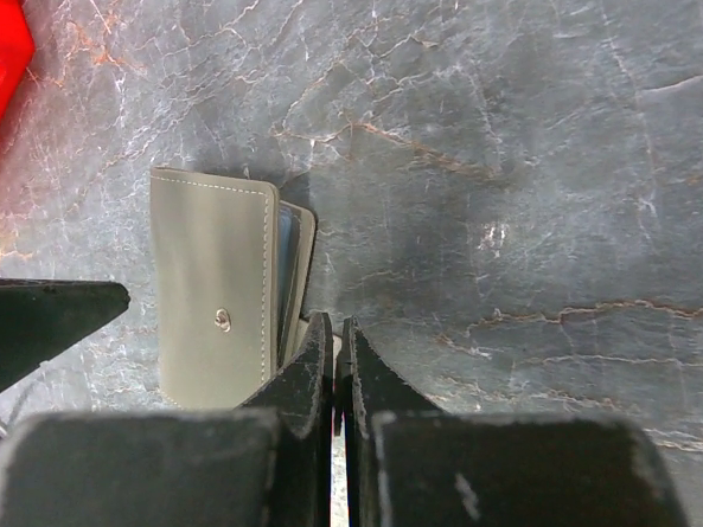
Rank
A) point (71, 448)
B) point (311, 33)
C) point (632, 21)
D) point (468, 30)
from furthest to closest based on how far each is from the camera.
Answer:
point (311, 33), point (468, 30), point (632, 21), point (71, 448)

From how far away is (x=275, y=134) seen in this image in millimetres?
168

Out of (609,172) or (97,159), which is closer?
(609,172)

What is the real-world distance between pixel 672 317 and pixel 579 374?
2.6 cm

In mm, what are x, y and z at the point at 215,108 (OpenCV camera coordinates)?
(-55, -62, 186)

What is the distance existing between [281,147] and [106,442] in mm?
146

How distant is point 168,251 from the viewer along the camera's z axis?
18.5 cm

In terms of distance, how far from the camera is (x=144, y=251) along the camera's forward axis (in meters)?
0.23

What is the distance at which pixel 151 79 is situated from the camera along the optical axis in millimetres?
208

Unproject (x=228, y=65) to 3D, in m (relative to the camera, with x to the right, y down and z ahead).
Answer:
(-0.047, -0.076, 0.177)

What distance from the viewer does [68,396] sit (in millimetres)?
324

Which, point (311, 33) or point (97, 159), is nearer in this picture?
point (311, 33)

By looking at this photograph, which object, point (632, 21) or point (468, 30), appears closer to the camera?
point (632, 21)

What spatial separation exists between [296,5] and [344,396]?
13.0 centimetres

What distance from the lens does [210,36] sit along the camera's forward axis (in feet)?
0.59

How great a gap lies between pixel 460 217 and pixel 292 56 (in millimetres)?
81

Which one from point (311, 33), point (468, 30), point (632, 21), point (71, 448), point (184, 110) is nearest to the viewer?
point (71, 448)

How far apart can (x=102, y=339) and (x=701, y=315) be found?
0.949 feet

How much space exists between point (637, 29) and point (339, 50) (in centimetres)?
8.2

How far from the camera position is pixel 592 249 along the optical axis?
0.11 m

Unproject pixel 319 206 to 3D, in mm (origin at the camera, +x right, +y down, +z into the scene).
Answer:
(-11, -20, 161)

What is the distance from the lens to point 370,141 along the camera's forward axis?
14.6 centimetres

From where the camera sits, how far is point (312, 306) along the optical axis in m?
0.17
